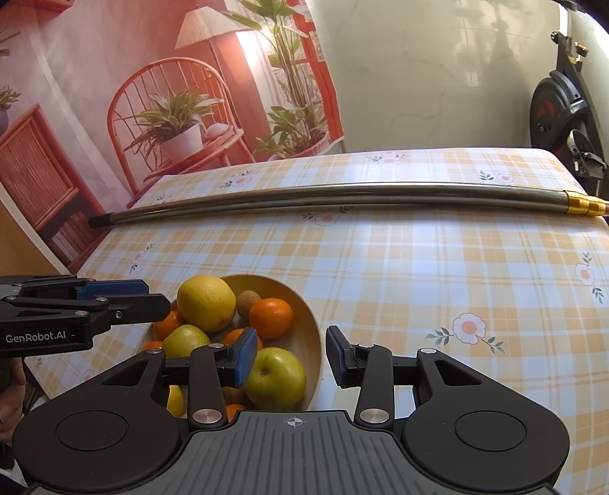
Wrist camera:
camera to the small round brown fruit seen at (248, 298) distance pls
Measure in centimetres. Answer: 26
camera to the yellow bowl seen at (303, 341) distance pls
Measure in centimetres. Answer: 23
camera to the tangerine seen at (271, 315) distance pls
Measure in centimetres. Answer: 24
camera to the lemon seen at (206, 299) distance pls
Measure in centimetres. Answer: 25
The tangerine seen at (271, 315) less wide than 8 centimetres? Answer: yep
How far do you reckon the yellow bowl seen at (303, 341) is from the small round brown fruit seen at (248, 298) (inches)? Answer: 3
